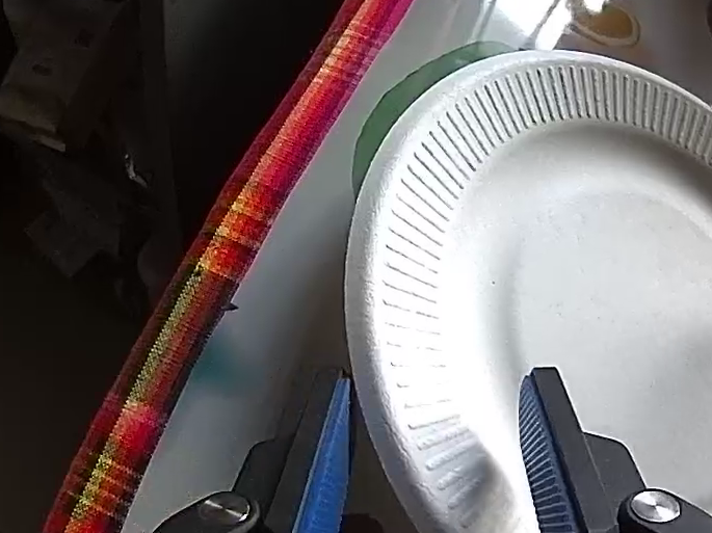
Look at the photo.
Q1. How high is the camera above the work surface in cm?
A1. The camera is at 14.0 cm.

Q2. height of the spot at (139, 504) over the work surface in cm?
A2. It's 0.0 cm up.

